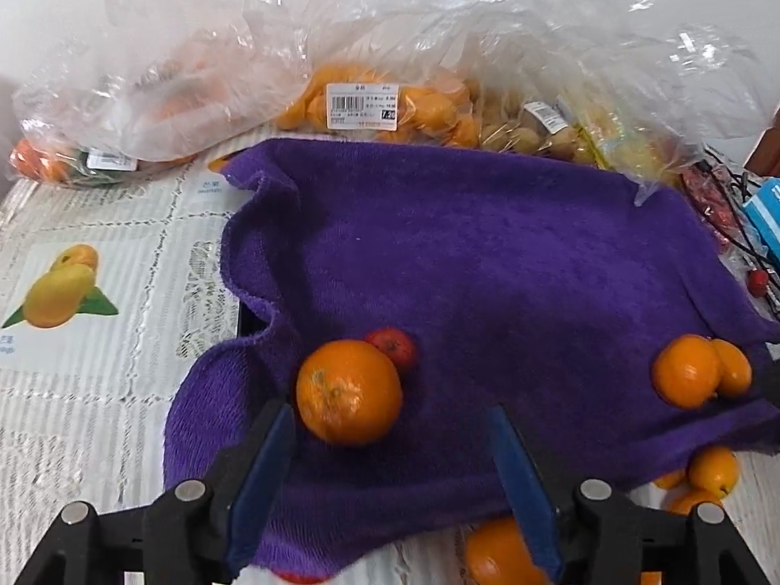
[request] Which one is deeper in the image, the small orange at x=498, y=559 or the purple towel?
[reply] The purple towel.
[request] How wide does the hand have to open to take the large orange at x=348, y=385?
[reply] Roughly 1.6 inches.
